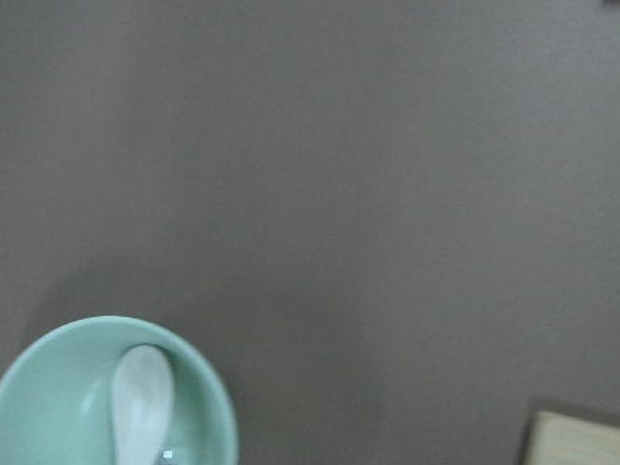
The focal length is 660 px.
<question>Could you tell me how far apart pixel <307, 67> and pixel <83, 297> really are in centimetres?</question>
<answer>19.3 cm</answer>
<question>Could you tell me how far apart pixel <93, 417> and pixel <272, 462> really are in centimetres?</question>
<answer>10.6 cm</answer>
<question>Could you tell me how far apart pixel <367, 434> and pixel <374, 141> really are in centimetres?</question>
<answer>16.5 cm</answer>
<question>does pixel <307, 67> sit further than 29 cm away from the lens</question>
<answer>Yes</answer>
<question>Depth estimate for pixel <531, 278>, please. (in centimetres)</question>
<answer>36.3 cm</answer>
<question>Need depth of pixel <272, 462> from the camera. (in centimetres)</question>
<answer>37.1 cm</answer>
<question>I'd like the distance from the camera to pixel <93, 417>. (in centimetres)</question>
<answer>37.4 cm</answer>
